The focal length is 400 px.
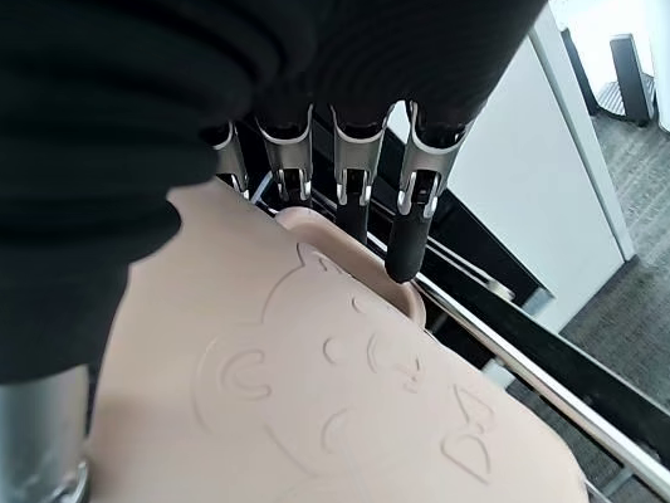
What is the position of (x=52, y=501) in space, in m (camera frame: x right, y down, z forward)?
(-0.047, 0.042, 0.062)

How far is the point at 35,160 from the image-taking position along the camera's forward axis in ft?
0.136

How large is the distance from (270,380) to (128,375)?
2.7 centimetres

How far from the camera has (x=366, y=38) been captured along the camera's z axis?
0.212 ft

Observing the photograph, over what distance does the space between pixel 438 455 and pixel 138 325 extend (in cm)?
7.2

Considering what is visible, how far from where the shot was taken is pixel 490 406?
0.330 feet

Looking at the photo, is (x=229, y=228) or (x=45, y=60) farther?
(x=229, y=228)

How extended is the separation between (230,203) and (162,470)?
0.198 feet

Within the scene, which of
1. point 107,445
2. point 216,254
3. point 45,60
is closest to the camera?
point 45,60

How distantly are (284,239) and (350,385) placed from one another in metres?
0.039

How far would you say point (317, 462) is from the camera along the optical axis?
78 millimetres

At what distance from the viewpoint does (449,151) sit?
0.393 ft

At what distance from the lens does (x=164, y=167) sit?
52mm

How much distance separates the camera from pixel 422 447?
0.088 metres

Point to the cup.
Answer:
(350, 418)

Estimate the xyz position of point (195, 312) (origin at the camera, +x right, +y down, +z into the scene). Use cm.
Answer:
(-3.0, 1.3, 8.2)

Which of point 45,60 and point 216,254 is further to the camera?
point 216,254

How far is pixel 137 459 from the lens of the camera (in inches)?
2.72
